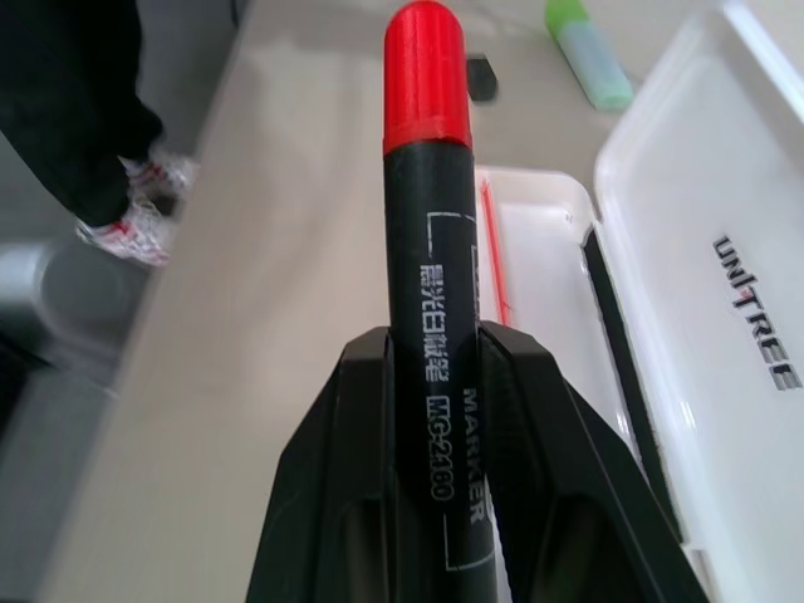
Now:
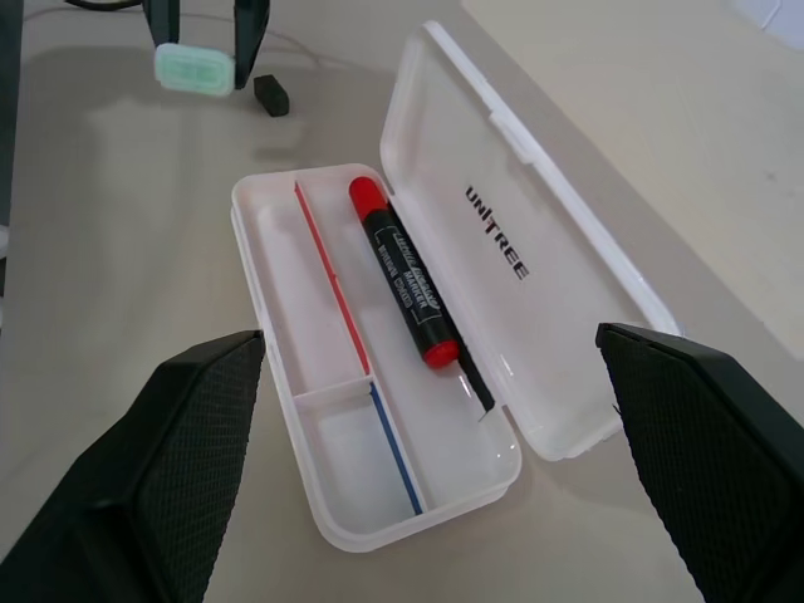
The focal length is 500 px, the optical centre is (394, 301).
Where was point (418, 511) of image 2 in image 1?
out of view
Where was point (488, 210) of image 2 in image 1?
[748, 276]
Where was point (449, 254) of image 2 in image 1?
[661, 316]
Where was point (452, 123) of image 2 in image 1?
[722, 147]
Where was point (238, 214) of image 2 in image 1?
hidden
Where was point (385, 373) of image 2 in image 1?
hidden
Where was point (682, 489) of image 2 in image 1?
on the gripper
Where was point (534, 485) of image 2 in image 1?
out of view
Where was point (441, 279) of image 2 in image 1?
[643, 346]
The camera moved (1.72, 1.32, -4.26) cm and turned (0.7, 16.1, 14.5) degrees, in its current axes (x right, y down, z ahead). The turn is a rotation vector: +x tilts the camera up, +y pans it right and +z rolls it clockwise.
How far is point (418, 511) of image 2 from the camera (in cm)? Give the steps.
Match in image 1: out of view, so can't triangulate
Depth by eye ≈ 19.8 cm
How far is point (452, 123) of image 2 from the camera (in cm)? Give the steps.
Match in image 1: (722, 147)
Lens distortion: small
Without the rotation = (722, 147) rotated by (-0.7, -16.1, -14.5) degrees = (509, 119)
Shift in x = 509 - 452 = 57 px
Pixels from centre = 509 - 394 = 115 px
Depth = (focal length * move right - pixels from centre * move ahead) / shift = (500 * 1.72 - 115 * (-4.26)) / 57 = (860 - (-489.9)) / 57 = 1349.9 / 57 = 23.7 cm
